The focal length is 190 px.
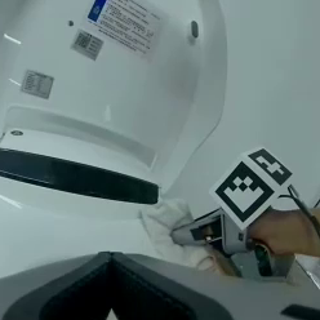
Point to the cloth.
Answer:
(168,221)

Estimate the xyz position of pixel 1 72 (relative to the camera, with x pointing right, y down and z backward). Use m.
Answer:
(-0.232, -0.138, -0.218)

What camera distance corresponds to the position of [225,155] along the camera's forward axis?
86.9 centimetres

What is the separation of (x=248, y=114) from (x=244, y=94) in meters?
0.092

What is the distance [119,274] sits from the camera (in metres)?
0.092

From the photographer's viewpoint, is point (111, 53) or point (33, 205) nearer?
point (33, 205)

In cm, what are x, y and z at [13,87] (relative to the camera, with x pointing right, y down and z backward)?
(-22.3, -11.9, -23.8)

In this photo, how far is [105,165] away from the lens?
12.95 inches

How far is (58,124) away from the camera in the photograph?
308 mm

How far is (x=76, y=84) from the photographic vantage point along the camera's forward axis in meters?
0.298

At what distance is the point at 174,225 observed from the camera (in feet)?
1.087

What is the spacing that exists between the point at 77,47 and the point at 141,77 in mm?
130

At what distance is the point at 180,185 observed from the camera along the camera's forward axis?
0.841 meters

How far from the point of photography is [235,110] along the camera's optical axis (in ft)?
2.515

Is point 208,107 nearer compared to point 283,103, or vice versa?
point 208,107

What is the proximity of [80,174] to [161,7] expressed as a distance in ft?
1.179

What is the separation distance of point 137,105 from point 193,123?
0.407 ft

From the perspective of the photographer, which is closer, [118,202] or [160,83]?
[118,202]
